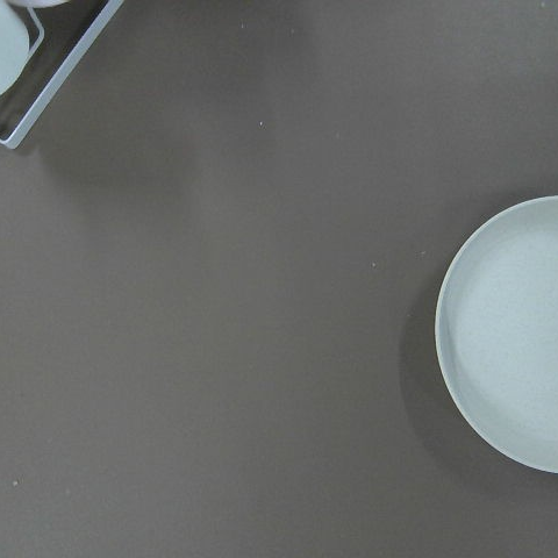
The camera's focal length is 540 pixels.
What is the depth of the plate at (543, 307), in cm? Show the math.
True size ≈ 20.6 cm
Edges: (541, 198), (541, 469)
Size in pixels = 469 - 198 = 271 px
Distance from the camera = focal length × true size / size in pixels = 540 × 20.6 / 271 = 41.0 cm
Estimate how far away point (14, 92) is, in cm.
44.8
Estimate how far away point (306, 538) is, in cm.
39.8
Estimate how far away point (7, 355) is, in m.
0.429
